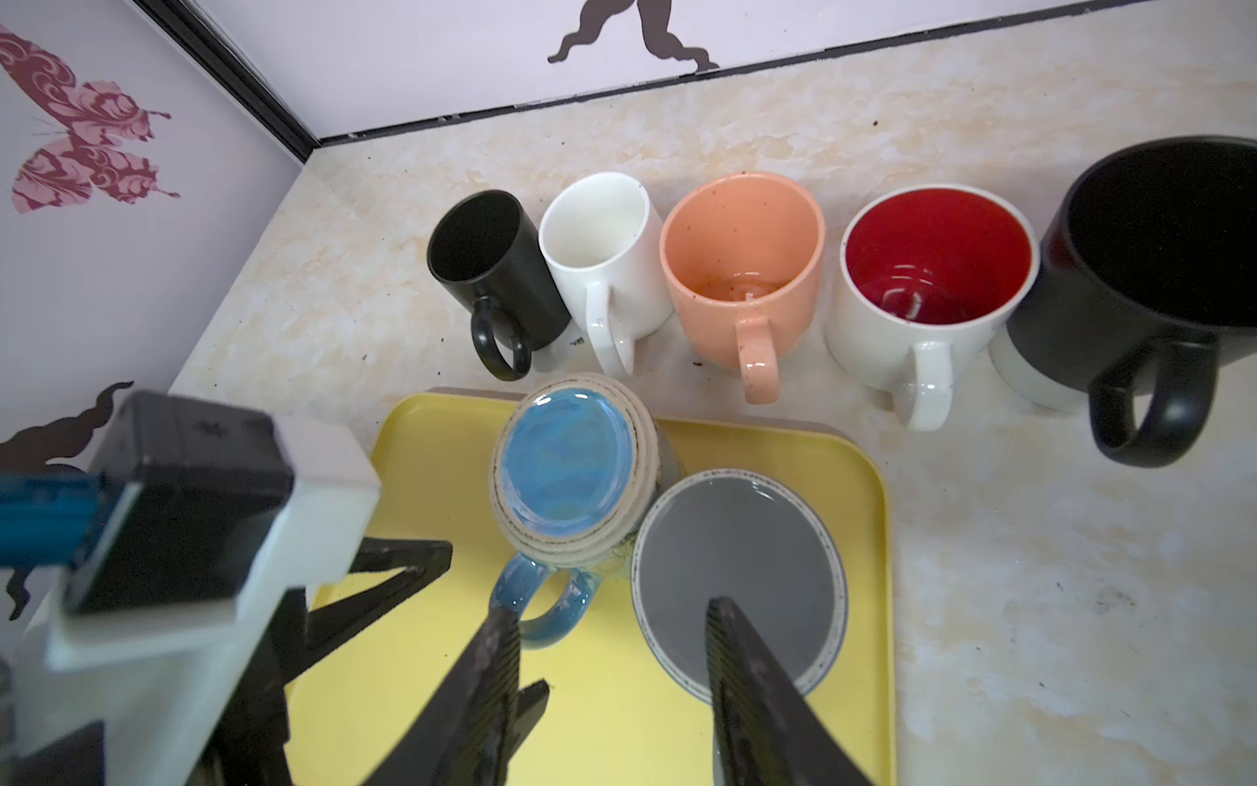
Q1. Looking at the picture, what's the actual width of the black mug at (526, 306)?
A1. 2.6 inches

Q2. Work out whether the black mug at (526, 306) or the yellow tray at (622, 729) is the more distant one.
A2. the black mug

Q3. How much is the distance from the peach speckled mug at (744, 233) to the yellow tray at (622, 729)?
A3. 11.5 inches

